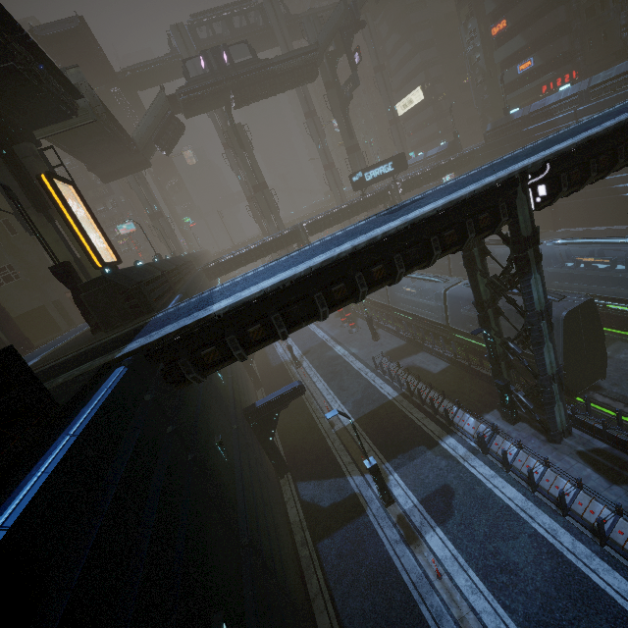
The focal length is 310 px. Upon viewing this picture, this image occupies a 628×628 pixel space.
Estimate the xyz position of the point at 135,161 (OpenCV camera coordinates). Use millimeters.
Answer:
(-21518, -18435, 37938)

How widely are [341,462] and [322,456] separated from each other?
149cm

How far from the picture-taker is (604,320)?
19406mm

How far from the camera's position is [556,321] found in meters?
16.5

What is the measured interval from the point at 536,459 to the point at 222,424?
13.0m

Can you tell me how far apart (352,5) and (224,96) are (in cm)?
1886

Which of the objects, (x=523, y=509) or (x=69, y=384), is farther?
(x=523, y=509)

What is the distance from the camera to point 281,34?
51.5m

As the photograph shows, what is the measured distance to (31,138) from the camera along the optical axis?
17.5 metres

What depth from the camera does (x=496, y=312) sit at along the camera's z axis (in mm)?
14727

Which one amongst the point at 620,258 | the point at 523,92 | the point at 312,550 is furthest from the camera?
the point at 523,92

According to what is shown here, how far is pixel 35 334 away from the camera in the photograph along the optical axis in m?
26.0

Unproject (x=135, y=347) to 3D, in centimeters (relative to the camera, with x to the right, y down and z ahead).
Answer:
(-391, 74, 690)

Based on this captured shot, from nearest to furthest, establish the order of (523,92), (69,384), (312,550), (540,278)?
(69,384) → (540,278) → (312,550) → (523,92)

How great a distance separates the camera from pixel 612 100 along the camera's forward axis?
27.8 m

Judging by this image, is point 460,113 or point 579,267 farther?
point 460,113

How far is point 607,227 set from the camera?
106 feet

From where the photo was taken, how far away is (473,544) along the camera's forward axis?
11.8m

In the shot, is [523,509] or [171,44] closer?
[523,509]

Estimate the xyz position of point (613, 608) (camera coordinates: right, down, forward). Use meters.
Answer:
(8.61, 8.47, 9.02)

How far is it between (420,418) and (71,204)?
2232 cm

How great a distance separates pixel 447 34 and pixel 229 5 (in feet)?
130

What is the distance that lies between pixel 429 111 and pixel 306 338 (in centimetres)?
5433
